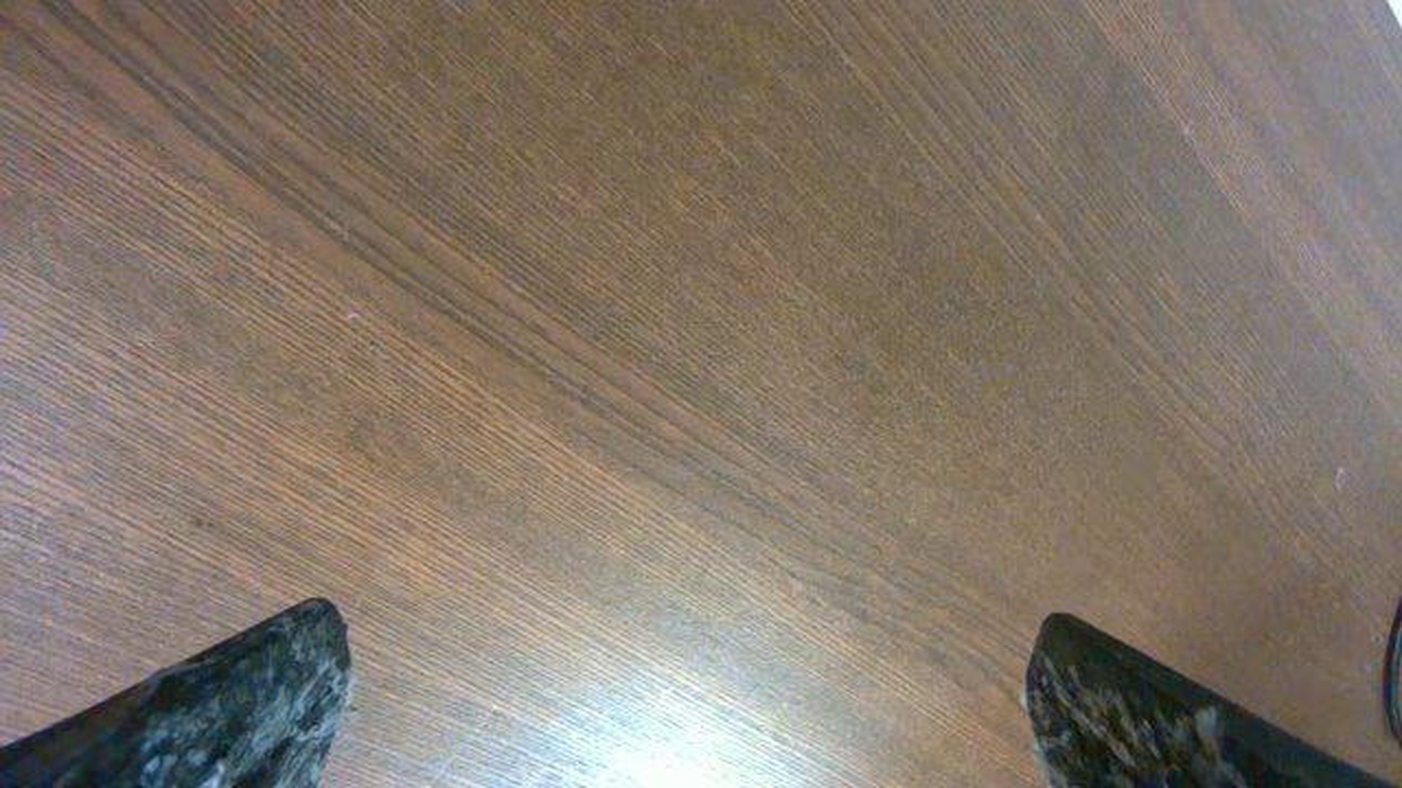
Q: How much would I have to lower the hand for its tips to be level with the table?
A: I'd estimate 16.9 cm.
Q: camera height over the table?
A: It's 25.4 cm up.
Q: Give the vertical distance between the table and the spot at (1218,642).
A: Its height is 0.0 cm.
